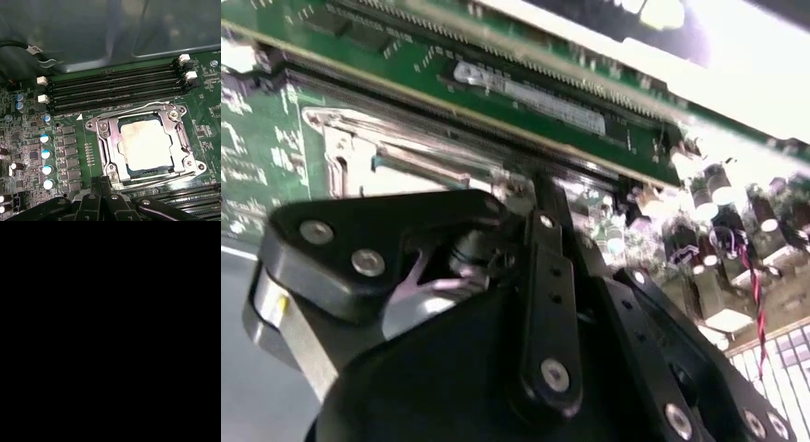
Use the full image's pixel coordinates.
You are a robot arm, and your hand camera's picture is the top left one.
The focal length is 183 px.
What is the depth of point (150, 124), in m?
0.173
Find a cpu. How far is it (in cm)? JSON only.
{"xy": [146, 145], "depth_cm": 16.7}
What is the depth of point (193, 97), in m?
0.190
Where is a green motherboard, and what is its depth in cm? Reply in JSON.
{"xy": [24, 138], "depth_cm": 18.2}
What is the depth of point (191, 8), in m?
0.146
